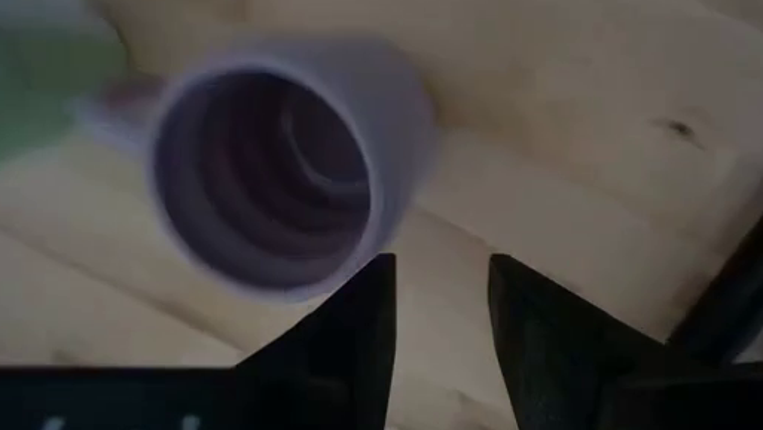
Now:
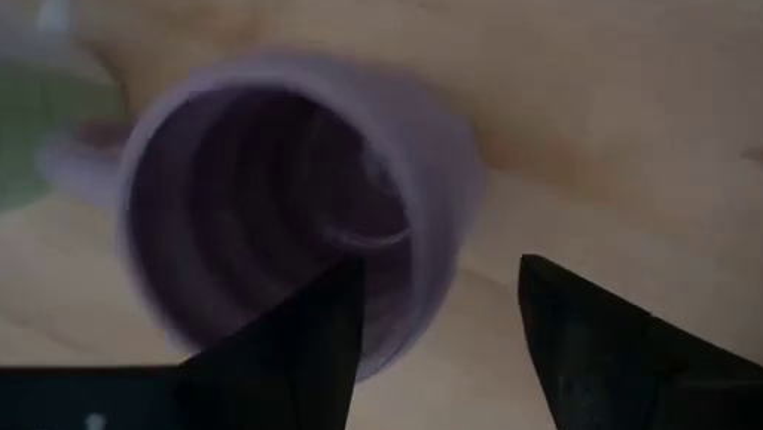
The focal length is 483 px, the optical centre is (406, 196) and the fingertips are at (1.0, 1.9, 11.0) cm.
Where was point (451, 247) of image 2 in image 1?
[404, 200]
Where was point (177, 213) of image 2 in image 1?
[196, 170]
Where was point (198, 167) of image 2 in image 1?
[210, 132]
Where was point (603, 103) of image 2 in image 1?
[543, 74]
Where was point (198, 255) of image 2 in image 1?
[212, 202]
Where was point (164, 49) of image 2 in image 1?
[164, 14]
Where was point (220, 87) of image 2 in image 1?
[225, 73]
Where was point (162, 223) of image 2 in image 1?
[185, 178]
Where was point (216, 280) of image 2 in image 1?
[226, 222]
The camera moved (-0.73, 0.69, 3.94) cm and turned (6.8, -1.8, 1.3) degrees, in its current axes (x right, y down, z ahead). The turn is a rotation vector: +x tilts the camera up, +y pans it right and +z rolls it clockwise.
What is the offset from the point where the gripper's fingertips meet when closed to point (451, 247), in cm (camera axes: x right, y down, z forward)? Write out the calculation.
Same point in image 1: (404, 200)
Lens distortion: small
Without the rotation = (404, 200) rotated by (-6.8, 1.8, -1.3) degrees = (420, 258)
Shift in x = 420 - 451 = -31 px
Pixels from centre = 420 - 406 = 14 px
Depth = (focal length · move right - pixels from centre · move ahead) / shift = (483 · (-0.73) - 14 · 3.94) / (-31) = (-352.59 - 55.16) / (-31) = -407.75 / (-31) = 13.2 cm
Right of the camera = (x - centre x) · depth / focal length = (451 - 406) · 13.2 / 483 = 1.2 cm
Down from the camera = (y - centre y) · depth / focal length = (247 - 196) · 13.2 / 483 = 1.4 cm
Offset = (right, down, depth) - fingertips = (1.2, 1.4, 13.2) - (1.0, 1.9, 11.0) = (0.2, -0.5, 2.2) cm
Between the fingers? no
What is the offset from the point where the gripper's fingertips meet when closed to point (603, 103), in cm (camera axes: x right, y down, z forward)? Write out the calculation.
Same point in image 1: (543, 74)
Lens distortion: small
Without the rotation = (543, 74) rotated by (-6.8, 1.8, -1.3) degrees = (554, 129)
Shift in x = 554 - 603 = -49 px
Pixels from centre = 554 - 406 = 148 px
Depth = (focal length · move right - pixels from centre · move ahead) / shift = (483 · (-0.73) - 148 · 3.94) / (-49) = (-352.59 - 583.12) / (-49) = -935.71 / (-49) = 19.1 cm
Right of the camera = (x - centre x) · depth / focal length = (603 - 406) · 19.1 / 483 = 7.8 cm
Down from the camera = (y - centre y) · depth / focal length = (103 - 196) · 19.1 / 483 = -3.7 cm
Offset = (right, down, depth) - fingertips = (7.8, -3.7, 19.1) - (1.0, 1.9, 11.0) = (6.8, -5.6, 8.1) cm
Between the fingers? no
